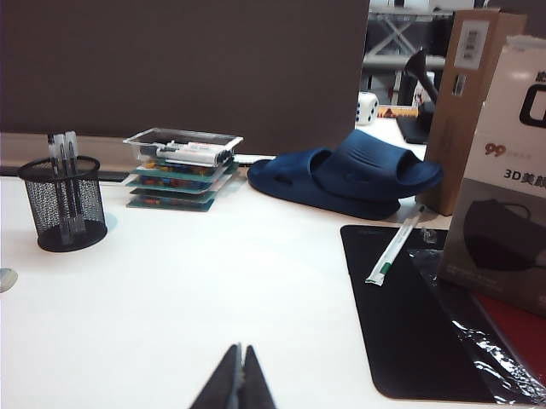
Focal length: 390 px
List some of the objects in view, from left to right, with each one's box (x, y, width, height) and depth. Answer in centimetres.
1. black mat: [0, 165, 129, 17], 73.1 cm
2. black mesh pen holder: [18, 156, 89, 96], 47.7 cm
3. pen: [48, 135, 23, 109], 48.0 cm
4. pen: [65, 131, 20, 102], 51.6 cm
5. clear plastic tray: [124, 128, 119, 39], 65.3 cm
6. blue slipper: [247, 148, 153, 72], 64.0 cm
7. blue slipper: [313, 130, 130, 71], 57.5 cm
8. black mat: [341, 226, 153, 176], 35.1 cm
9. white dice: [356, 92, 23, 33], 115.5 cm
10. pen: [365, 205, 60, 81], 47.9 cm
11. brown cardboard box: [417, 9, 109, 207], 52.2 cm
12. face mask box: [439, 36, 107, 280], 39.3 cm

